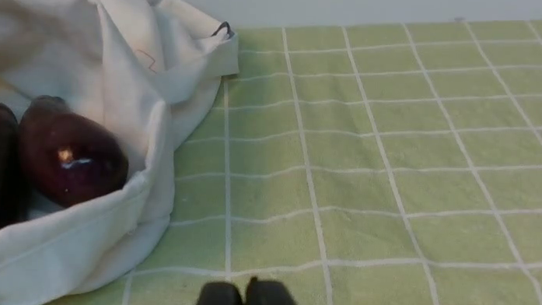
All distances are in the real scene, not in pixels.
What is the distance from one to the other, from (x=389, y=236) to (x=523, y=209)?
8.0 centimetres

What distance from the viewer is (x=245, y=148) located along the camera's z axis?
43.4cm

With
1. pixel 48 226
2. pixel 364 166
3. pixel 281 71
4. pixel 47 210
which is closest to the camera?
pixel 48 226

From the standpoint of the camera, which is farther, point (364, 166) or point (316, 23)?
point (316, 23)

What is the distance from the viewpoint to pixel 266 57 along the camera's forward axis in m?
0.529

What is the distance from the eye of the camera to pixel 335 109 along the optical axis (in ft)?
1.559

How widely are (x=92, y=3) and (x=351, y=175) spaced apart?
0.575 feet

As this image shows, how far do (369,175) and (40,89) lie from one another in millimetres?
202

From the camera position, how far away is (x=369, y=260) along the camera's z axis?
357 millimetres

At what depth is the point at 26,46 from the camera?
39.4cm

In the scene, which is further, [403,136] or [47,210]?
[403,136]

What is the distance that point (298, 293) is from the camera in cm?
33.6

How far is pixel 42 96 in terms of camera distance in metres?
0.409

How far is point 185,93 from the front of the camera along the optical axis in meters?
0.436

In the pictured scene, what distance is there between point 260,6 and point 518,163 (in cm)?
24.2

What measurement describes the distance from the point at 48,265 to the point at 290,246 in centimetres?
12.4

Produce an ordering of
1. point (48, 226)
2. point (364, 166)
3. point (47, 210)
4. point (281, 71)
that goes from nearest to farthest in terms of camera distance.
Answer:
point (48, 226) < point (47, 210) < point (364, 166) < point (281, 71)

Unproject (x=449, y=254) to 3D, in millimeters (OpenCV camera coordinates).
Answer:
(89, 51, 365)

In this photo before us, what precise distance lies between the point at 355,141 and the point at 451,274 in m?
0.118

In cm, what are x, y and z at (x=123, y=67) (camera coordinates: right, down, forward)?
(-7.7, -4.5, 36.3)

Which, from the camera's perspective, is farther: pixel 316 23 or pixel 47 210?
pixel 316 23

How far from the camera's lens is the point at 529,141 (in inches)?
17.78

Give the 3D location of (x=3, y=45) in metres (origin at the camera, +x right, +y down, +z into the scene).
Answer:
(-0.152, -0.061, 0.391)
